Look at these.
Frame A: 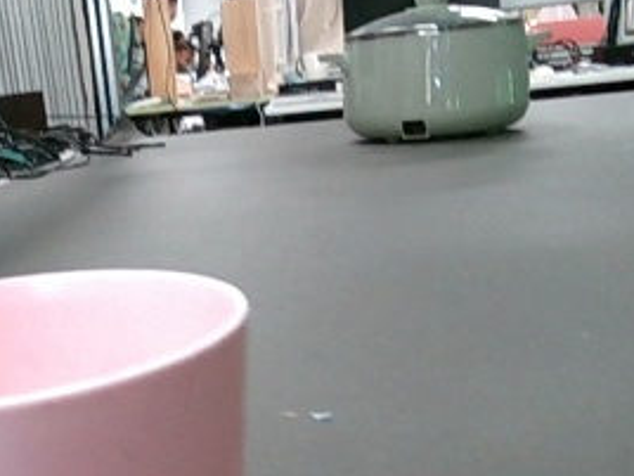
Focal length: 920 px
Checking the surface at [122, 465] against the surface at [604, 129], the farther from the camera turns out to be the surface at [604, 129].
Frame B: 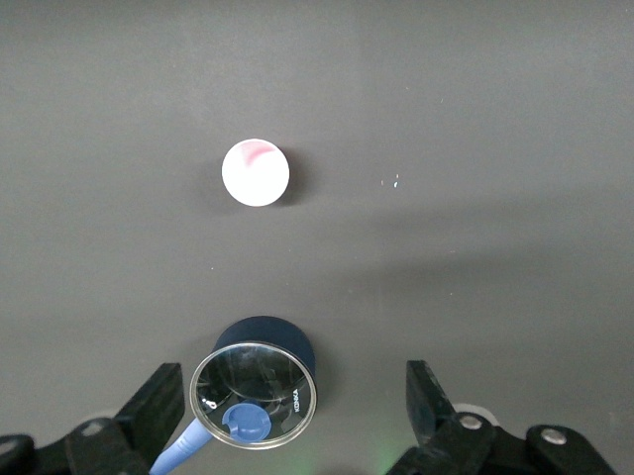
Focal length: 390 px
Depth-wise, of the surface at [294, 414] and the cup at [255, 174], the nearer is the cup at [255, 174].
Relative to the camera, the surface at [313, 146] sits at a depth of 50.4 centimeters.
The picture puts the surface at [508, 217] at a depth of 52.7 centimeters.
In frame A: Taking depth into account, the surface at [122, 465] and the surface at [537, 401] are 22.7 centimeters apart.
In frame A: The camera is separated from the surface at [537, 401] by 31.4 centimeters.
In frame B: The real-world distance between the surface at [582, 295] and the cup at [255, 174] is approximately 49.7 centimeters.
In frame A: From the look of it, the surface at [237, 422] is 13.4 centimeters from the camera.
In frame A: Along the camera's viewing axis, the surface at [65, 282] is 16.3 centimeters out.
